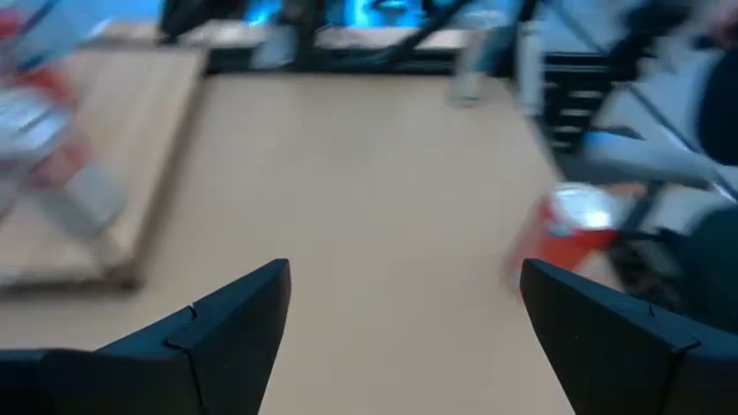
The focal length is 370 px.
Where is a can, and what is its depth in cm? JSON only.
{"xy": [572, 226], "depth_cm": 32.7}
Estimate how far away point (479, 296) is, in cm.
41.8
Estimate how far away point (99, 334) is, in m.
0.34
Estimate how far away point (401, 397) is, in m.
0.35
